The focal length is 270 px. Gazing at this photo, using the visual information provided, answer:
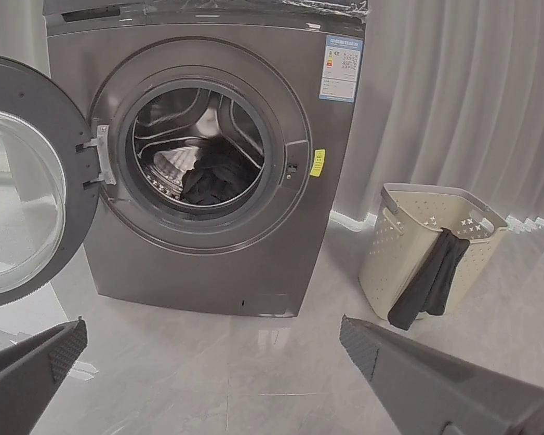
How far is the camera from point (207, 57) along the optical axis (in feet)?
1.309

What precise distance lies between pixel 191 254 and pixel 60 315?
18.04 inches

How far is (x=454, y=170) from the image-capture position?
1.226m

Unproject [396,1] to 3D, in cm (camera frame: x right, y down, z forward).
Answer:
(51.0, -76.8, 79.7)

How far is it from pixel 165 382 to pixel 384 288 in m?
0.642

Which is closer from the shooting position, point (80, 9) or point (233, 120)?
point (80, 9)

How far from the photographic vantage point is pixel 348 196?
126.2 centimetres

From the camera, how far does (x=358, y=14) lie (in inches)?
14.61

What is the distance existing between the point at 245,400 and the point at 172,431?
0.174 metres

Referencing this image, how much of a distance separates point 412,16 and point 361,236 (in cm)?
91.2

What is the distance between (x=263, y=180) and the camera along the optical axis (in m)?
0.533

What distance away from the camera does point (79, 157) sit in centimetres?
39.9

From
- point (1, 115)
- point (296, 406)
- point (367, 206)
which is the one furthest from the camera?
point (367, 206)

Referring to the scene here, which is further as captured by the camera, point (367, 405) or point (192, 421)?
point (367, 405)

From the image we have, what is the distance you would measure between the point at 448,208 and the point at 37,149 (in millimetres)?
1169

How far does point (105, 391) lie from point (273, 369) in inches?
15.97

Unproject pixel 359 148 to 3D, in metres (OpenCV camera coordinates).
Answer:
(0.383, -0.289, 1.145)

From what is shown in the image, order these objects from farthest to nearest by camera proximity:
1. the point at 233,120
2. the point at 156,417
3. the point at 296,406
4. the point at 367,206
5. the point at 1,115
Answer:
1. the point at 367,206
2. the point at 233,120
3. the point at 296,406
4. the point at 156,417
5. the point at 1,115

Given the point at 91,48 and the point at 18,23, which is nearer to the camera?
the point at 91,48

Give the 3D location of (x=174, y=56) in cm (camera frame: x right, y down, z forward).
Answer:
(-15.7, -27.6, 39.1)

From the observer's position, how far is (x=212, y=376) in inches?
23.49

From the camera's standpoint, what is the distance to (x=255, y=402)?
0.563 meters

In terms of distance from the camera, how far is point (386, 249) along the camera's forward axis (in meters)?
0.784
